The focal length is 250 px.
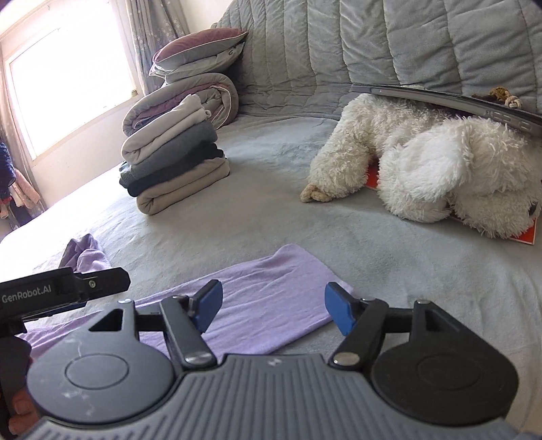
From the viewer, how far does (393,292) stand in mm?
159

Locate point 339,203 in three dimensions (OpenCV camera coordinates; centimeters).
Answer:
(7.5, -2.4, 27.7)

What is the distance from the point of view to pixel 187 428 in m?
0.033

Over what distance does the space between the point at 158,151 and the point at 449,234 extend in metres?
0.442

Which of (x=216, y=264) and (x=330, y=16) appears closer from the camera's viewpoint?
(x=216, y=264)

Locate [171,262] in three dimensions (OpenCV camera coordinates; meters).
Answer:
(-0.119, 0.044, 0.279)

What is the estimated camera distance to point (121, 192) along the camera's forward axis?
0.662 meters

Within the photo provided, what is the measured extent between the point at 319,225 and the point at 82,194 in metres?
1.265

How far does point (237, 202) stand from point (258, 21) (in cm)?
85.3

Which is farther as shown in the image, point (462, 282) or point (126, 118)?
point (126, 118)

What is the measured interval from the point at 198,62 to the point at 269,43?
0.347 meters

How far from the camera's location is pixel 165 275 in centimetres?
26.1

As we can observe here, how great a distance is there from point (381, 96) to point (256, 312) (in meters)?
0.285

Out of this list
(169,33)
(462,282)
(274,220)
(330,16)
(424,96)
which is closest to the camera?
(462,282)

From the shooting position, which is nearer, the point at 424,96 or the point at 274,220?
the point at 424,96

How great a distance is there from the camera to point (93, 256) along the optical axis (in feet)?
1.060

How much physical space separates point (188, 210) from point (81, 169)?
249.8cm

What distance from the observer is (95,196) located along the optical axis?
0.786 metres

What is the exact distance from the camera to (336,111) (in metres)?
0.502

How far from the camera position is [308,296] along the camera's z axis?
0.179 m

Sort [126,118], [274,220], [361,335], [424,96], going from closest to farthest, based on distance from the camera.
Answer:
[361,335] → [424,96] → [274,220] → [126,118]

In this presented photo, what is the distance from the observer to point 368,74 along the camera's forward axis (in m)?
0.430

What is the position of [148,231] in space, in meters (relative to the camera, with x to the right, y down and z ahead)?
(-0.199, 0.010, 0.371)
